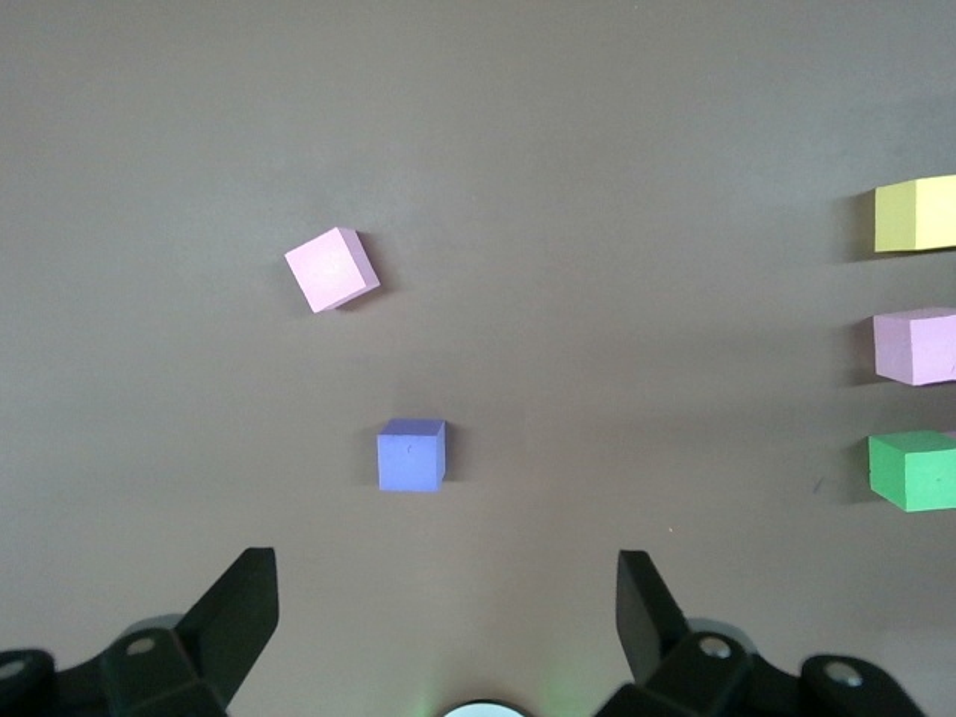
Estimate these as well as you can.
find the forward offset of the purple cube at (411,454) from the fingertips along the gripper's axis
16.2 in from the fingertips.
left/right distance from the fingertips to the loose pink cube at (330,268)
Roughly 5.4 in to the left for the loose pink cube at (330,268).
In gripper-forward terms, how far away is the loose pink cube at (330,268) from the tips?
Approx. 15.9 in.
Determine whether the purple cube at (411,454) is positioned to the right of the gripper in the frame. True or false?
False
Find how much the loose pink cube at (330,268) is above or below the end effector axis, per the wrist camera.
Moving 4.7 in up aligns it.
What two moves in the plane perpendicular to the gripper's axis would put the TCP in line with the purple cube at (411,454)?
The alignment correction needed for the purple cube at (411,454) in the gripper frame is 2.4 in to the left and 2.5 in down.
